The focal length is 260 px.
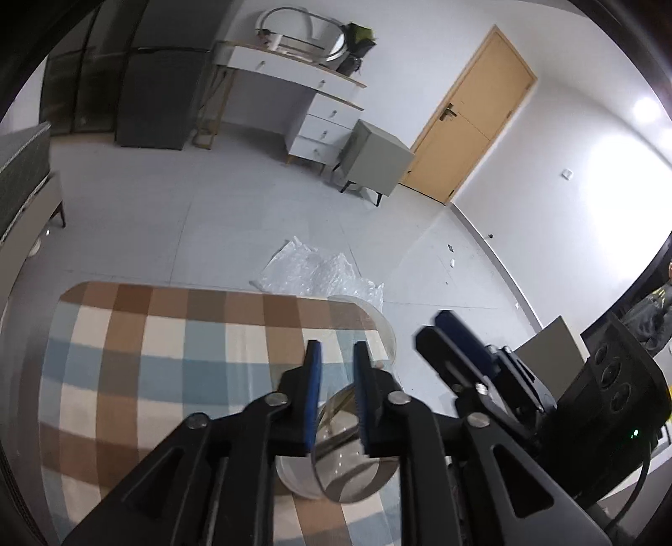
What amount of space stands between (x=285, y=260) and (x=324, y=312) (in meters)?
0.593

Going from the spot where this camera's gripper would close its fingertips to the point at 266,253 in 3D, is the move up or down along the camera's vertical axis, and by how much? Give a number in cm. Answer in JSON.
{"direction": "up", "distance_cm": 17.0}

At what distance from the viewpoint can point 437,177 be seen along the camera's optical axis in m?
2.515

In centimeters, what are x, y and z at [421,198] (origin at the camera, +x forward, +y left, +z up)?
(251.2, -90.4, 93.0)

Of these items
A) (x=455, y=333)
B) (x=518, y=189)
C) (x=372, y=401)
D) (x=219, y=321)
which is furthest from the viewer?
(x=518, y=189)

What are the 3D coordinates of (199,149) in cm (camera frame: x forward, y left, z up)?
(130.6, 85.3, 86.2)

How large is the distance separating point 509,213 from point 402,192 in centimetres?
118.6

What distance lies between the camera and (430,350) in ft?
0.464

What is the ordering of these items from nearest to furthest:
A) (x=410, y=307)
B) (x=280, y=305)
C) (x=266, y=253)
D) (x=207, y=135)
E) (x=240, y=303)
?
(x=240, y=303) < (x=280, y=305) < (x=266, y=253) < (x=410, y=307) < (x=207, y=135)

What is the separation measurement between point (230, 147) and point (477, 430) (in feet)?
6.147

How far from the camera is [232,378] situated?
32.2cm

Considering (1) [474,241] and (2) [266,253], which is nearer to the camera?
(2) [266,253]

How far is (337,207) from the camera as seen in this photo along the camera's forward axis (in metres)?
1.526

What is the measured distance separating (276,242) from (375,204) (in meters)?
0.993

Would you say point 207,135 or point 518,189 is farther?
point 518,189

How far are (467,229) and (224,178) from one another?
254.6cm

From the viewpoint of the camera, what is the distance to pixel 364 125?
144.5cm

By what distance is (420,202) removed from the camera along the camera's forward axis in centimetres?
238.8

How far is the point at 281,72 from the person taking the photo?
41.49 inches

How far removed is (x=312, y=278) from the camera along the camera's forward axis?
3.334 ft

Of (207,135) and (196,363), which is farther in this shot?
(207,135)

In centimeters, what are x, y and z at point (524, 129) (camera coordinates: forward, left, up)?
(185.0, -205.8, 171.2)

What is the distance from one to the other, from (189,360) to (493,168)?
3.148 metres

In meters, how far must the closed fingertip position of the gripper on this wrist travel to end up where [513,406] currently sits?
0.137

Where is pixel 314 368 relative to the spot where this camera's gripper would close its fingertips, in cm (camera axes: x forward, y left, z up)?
(-3.6, 0.8, 0.4)

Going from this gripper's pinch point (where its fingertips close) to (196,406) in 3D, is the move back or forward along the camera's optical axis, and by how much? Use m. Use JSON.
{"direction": "forward", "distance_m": 0.142}

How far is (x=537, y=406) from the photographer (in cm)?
12.4
